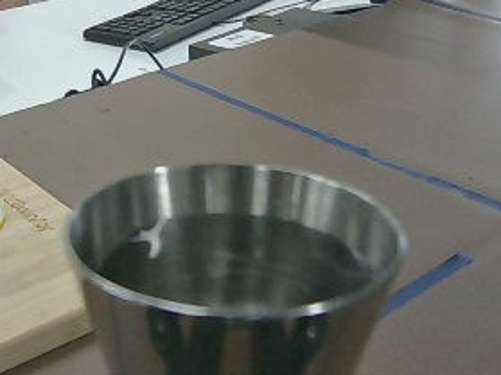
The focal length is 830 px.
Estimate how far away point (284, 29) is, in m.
1.090
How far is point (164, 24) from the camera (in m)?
1.308
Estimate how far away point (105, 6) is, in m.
1.502
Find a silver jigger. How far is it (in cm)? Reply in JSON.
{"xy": [236, 282], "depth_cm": 14.2}
